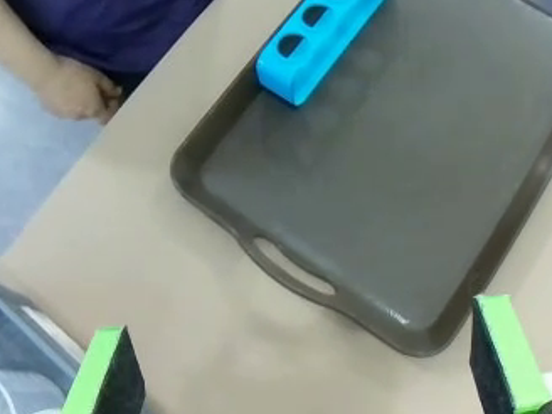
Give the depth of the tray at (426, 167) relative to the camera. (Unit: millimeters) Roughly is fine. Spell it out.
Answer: five hundred forty millimetres
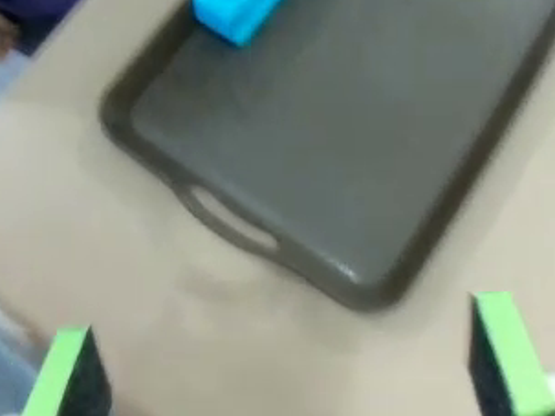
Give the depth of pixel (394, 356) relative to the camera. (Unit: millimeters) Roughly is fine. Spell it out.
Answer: five hundred eight millimetres
